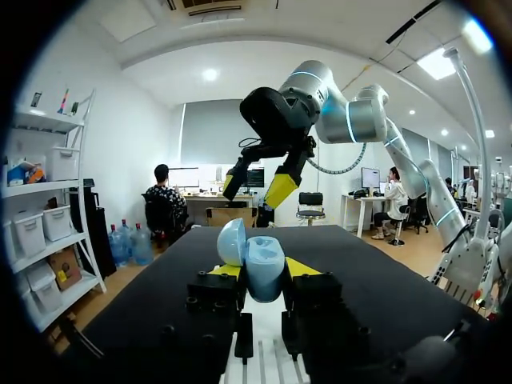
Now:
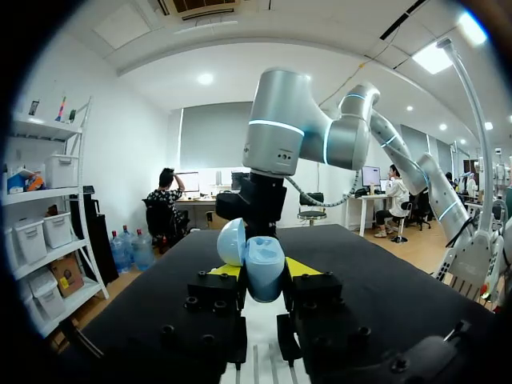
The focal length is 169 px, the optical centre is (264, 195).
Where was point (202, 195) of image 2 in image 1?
[201, 191]
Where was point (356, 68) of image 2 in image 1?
[360, 70]
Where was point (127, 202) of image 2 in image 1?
[127, 196]
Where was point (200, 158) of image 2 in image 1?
[201, 154]
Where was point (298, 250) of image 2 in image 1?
[298, 250]
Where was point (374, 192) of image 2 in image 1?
[372, 194]
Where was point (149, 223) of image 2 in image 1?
[148, 218]
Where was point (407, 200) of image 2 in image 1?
[406, 203]
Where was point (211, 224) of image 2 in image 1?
[210, 220]
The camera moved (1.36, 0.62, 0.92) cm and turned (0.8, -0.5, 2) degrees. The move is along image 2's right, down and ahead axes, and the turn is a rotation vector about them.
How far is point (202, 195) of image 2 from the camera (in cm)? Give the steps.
Same point in image 1: (201, 191)
Lens distortion: small
Without the rotation = (201, 191) rotated by (-0.8, 0.5, -2) degrees = (203, 196)
Disparity in x = 203 - 202 = 1 px, too small to triangulate
Depth ≈ 255.8 cm
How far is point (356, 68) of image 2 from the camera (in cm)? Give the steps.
Same point in image 1: (360, 70)
Lens distortion: too large to triangulate
Depth ≈ 150.6 cm
